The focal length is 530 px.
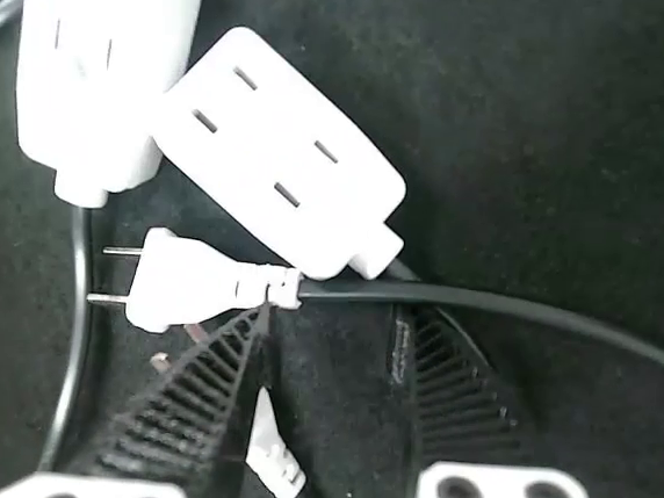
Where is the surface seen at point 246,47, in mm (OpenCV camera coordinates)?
(-17, -40, 105)

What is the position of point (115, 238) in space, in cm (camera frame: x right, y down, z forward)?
(-5.8, -0.3, 14.0)

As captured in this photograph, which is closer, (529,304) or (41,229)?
(529,304)

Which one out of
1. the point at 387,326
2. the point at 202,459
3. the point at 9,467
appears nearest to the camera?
the point at 202,459

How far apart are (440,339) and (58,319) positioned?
0.11 metres

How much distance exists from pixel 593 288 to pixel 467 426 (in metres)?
0.05

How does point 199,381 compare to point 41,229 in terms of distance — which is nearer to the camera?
point 199,381

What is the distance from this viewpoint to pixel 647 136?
4.34 inches

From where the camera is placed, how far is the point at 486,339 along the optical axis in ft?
0.41

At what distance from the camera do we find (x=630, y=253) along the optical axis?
116mm

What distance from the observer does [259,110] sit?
0.11m

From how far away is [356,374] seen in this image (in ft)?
0.44

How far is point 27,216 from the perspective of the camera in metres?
0.14

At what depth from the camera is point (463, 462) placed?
8.3 centimetres

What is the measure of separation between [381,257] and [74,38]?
0.08m

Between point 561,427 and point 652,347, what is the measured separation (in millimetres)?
28

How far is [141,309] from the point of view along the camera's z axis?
129 mm

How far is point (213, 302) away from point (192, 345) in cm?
2.2

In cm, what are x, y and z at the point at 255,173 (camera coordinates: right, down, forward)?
(-1.6, -1.6, 11.0)

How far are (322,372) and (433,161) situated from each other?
2.36 inches

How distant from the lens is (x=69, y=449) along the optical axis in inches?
6.24

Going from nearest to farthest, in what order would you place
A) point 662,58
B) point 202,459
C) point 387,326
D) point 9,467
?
point 202,459, point 662,58, point 387,326, point 9,467

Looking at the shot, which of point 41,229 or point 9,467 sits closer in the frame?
point 41,229
